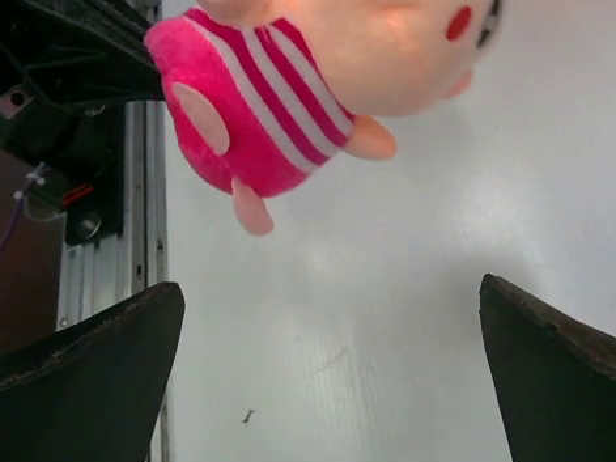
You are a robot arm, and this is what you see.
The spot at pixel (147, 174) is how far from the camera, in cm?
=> 58.5 cm
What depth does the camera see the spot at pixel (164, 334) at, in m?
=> 0.137 m
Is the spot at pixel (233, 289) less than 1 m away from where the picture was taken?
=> yes
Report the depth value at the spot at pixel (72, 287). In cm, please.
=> 55.7 cm
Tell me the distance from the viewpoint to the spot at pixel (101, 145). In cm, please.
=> 58.2 cm
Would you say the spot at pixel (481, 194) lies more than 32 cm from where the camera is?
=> yes
